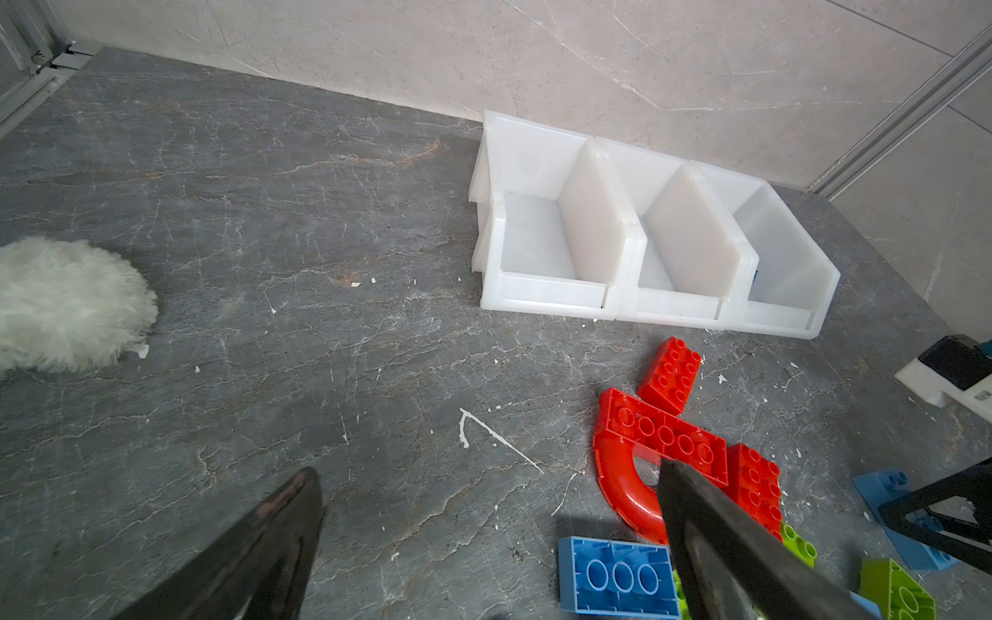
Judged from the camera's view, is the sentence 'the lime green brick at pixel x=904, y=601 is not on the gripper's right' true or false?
false
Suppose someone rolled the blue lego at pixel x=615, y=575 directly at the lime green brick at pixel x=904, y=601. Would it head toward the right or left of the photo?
right
